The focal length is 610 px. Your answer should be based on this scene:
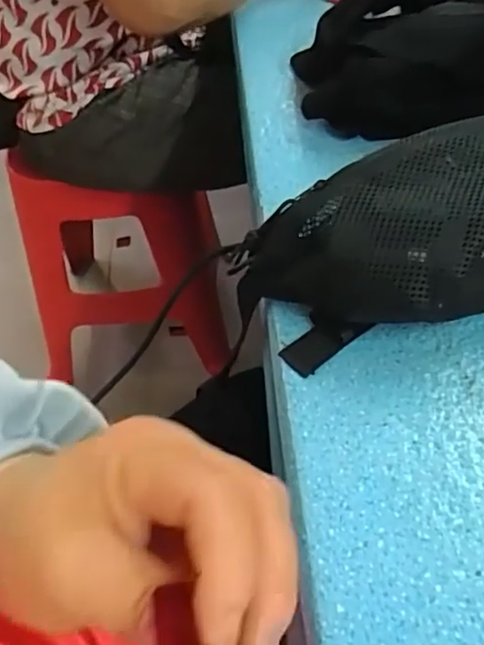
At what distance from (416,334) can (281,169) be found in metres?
0.205

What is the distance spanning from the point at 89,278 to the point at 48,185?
0.532 meters

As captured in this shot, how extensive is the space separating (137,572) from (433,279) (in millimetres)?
222

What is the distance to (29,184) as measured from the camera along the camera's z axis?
0.922 meters

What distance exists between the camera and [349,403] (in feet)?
1.185

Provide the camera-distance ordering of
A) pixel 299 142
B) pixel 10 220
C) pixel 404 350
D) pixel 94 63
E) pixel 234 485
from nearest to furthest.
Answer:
pixel 234 485 → pixel 404 350 → pixel 299 142 → pixel 94 63 → pixel 10 220

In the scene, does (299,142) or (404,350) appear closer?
(404,350)

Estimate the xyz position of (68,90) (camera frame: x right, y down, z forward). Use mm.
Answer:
(-217, -292, 758)

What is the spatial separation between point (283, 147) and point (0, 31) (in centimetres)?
42.7

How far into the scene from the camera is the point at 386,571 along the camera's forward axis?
0.995 ft

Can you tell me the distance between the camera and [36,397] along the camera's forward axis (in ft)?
0.868

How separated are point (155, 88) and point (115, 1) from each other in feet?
0.534

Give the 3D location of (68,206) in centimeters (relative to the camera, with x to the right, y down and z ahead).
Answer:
(-26.5, -18.1, 94.9)

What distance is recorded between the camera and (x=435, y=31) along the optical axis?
46.9cm

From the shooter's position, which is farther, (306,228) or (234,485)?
(306,228)

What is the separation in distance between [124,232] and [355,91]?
1067 mm

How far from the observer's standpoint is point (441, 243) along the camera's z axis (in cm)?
33.8

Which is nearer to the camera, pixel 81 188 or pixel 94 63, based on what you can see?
pixel 94 63

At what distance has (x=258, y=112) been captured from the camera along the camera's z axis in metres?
0.564

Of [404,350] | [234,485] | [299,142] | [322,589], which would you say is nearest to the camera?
[234,485]

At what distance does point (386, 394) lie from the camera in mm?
363

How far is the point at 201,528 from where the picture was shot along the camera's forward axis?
0.180 metres

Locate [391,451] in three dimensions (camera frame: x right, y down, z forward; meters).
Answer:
(0.083, 0.070, 0.341)
